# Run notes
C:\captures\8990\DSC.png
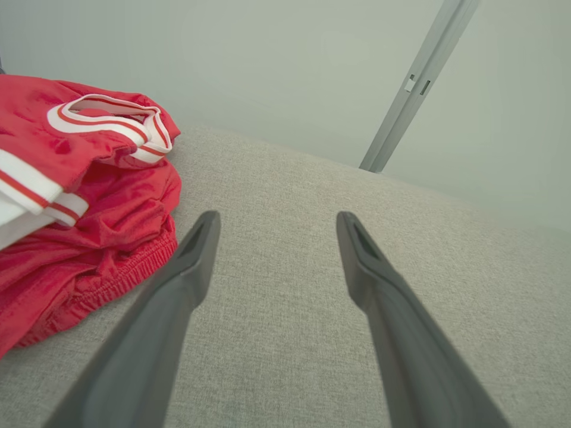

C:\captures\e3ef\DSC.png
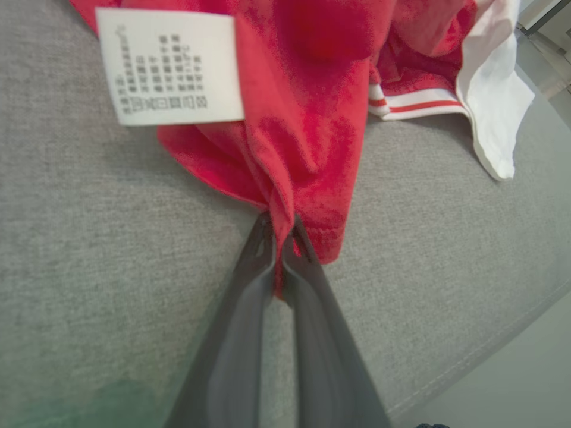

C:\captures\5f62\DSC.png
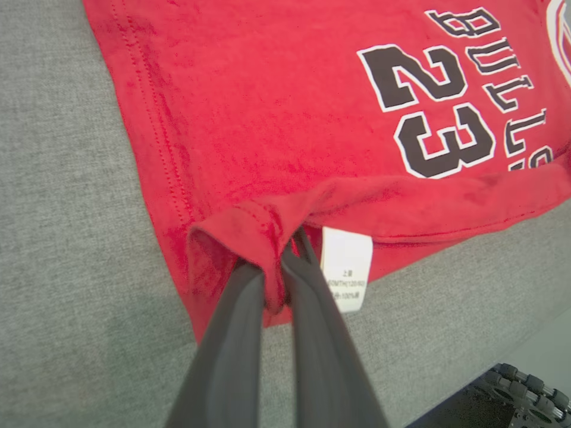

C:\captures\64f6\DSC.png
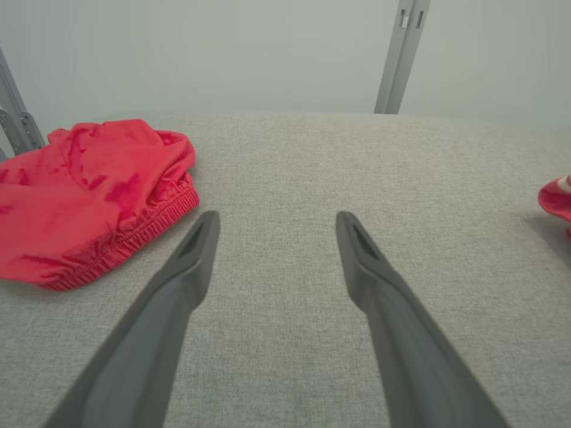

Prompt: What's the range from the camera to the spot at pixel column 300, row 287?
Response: Approx. 20.4 centimetres

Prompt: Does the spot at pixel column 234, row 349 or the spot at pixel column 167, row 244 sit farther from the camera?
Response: The spot at pixel column 167, row 244

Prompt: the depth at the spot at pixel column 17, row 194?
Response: Approx. 20.7 centimetres

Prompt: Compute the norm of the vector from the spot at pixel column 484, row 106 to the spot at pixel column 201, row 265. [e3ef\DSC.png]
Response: Approx. 21.1 centimetres

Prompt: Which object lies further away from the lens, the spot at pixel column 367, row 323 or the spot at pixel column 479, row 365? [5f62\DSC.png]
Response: The spot at pixel column 479, row 365

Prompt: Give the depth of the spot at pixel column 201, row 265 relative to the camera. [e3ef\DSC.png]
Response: Approx. 9.2 centimetres

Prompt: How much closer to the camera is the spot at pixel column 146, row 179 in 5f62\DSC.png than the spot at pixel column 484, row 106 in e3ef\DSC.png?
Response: 7.0 centimetres

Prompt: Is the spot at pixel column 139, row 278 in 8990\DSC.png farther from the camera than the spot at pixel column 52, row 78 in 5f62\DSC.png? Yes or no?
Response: Yes

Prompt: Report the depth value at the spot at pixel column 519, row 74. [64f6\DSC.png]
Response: Approx. 77.9 centimetres

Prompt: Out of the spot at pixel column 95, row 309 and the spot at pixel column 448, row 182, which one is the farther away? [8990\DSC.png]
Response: The spot at pixel column 448, row 182

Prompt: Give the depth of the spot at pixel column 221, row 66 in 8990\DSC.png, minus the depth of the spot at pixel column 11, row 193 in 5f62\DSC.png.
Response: 47.6 centimetres

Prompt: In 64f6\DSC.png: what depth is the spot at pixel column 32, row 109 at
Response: Approx. 69.1 centimetres

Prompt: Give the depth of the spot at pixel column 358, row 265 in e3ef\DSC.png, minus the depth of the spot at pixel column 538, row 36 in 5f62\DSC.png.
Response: -12.4 centimetres

